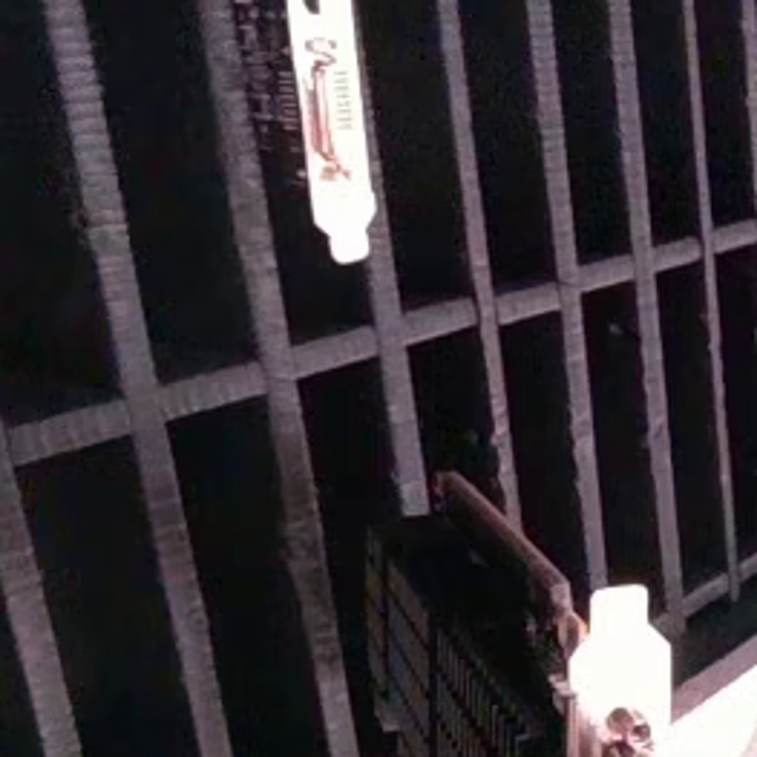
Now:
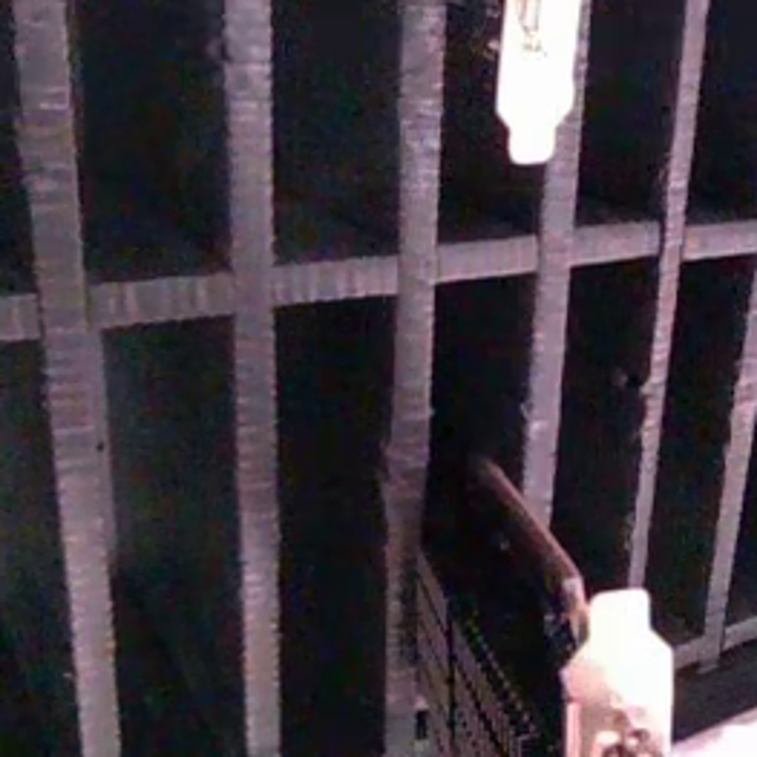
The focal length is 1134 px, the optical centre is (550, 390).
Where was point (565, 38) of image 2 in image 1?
[359, 160]
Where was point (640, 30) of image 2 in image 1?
[420, 147]
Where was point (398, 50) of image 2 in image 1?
[226, 193]
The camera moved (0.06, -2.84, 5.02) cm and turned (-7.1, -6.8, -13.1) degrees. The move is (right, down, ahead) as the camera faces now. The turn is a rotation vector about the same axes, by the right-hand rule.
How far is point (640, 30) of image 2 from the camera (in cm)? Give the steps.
Match in image 1: (420, 147)
Lens distortion: small
With the camera's turn undone = (420, 147) rotated by (7.1, 6.8, 13.1) degrees = (629, -11)
Parallax in y = -11 − 30 = -41 px
Pixels from centre = -11 − 390 = -401 px
Depth = (focal length × move down − pixels from centre × move ahead) / parallax = (1134 × (-2.84) − (-401) × 5.02) / (-41) = (-3220.56 − (-2013.02)) / (-41) = -1207.54 / (-41) = 29.5 cm
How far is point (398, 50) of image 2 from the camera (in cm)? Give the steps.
Match in image 1: (226, 193)
Lens distortion: small
With the camera's turn undone = (226, 193) rotated by (7.1, 6.8, 13.1) degrees = (427, -3)
Parallax in y = -3 − 50 = -53 px
Pixels from centre = -3 − 390 = -393 px
Depth = (focal length × move down − pixels from centre × move ahead) / parallax = (1134 × (-2.84) − (-393) × 5.02) / (-53) = (-3220.56 − (-1972.86)) / (-53) = -1247.7 / (-53) = 23.5 cm
